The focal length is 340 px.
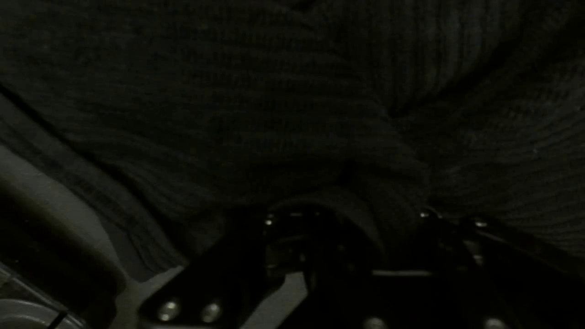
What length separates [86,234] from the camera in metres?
0.245

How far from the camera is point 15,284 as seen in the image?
8.00 inches

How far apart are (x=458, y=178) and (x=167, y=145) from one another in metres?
0.154

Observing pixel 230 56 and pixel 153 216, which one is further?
pixel 153 216

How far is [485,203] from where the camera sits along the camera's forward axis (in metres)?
0.171

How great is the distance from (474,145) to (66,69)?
0.202m

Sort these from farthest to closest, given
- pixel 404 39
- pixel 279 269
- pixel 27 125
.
pixel 27 125, pixel 404 39, pixel 279 269

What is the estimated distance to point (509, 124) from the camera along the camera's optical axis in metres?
0.151

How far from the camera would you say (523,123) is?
5.89 inches

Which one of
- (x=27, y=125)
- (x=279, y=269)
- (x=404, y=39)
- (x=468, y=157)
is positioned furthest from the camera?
(x=27, y=125)

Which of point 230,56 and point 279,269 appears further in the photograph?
point 230,56

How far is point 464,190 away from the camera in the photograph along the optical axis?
172 millimetres

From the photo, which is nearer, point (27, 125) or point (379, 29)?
point (379, 29)

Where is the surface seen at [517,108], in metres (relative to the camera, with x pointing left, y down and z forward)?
(-0.099, -0.025, 0.148)

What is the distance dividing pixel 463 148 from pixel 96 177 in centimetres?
19.9

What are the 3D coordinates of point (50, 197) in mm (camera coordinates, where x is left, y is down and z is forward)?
(168, 22, 232)

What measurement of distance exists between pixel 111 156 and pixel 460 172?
0.190 metres

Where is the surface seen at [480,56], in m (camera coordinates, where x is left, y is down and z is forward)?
(-0.080, -0.046, 0.143)

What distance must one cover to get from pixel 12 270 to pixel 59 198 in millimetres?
50

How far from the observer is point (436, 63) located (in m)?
0.145

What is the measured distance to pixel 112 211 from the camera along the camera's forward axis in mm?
202

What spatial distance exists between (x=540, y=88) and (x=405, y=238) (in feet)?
0.288

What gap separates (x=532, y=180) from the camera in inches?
6.53
